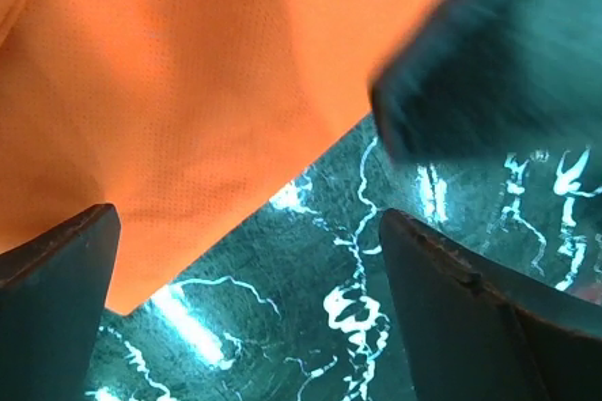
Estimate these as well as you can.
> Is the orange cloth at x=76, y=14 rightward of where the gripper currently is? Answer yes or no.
no
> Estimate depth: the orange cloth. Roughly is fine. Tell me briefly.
It's roughly 119 mm from the lens.
